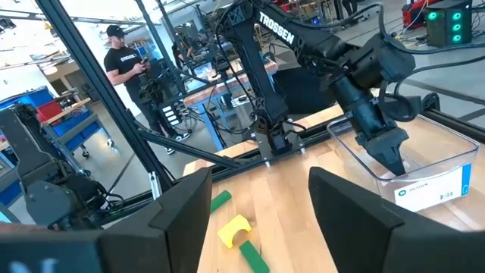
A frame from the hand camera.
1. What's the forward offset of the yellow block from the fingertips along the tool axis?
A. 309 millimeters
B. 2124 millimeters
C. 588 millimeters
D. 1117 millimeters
A
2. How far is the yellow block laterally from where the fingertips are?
left: 18 millimeters
